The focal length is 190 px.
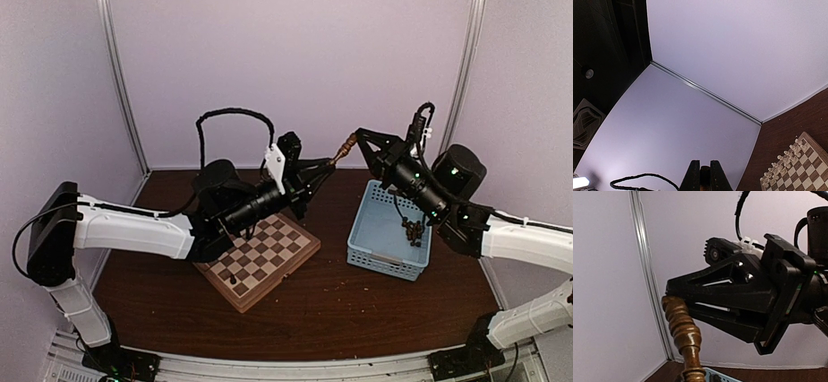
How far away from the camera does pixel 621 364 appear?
61.2 centimetres

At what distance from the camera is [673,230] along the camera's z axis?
71.4 cm

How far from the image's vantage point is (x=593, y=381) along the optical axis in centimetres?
49.9

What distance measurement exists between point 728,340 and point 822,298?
590mm

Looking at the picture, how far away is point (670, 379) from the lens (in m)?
0.642

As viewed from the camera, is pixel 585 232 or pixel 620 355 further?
pixel 620 355

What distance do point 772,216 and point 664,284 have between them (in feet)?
1.644

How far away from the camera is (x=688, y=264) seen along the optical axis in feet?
2.354

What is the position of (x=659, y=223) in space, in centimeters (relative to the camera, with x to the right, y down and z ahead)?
(-16.5, -25.7, 73.6)

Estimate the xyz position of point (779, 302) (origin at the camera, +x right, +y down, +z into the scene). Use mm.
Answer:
(57, 12, 129)

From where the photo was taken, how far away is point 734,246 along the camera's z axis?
21.8 cm

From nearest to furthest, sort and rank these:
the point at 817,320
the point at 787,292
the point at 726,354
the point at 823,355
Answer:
the point at 787,292 < the point at 817,320 < the point at 823,355 < the point at 726,354

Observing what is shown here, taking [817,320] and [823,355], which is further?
[823,355]

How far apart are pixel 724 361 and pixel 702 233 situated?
0.516 m

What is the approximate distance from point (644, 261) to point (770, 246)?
2.314 ft

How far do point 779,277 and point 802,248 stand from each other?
0.477 meters

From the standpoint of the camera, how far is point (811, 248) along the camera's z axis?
18.6cm

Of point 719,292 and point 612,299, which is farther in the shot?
point 612,299

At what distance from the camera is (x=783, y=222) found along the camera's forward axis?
0.526 meters

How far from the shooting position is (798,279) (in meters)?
0.121

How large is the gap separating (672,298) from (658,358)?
74.1cm

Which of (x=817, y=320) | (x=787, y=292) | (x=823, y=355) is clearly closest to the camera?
(x=787, y=292)

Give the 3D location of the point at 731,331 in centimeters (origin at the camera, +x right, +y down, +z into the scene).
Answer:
(2.5, 3.5, 14.6)
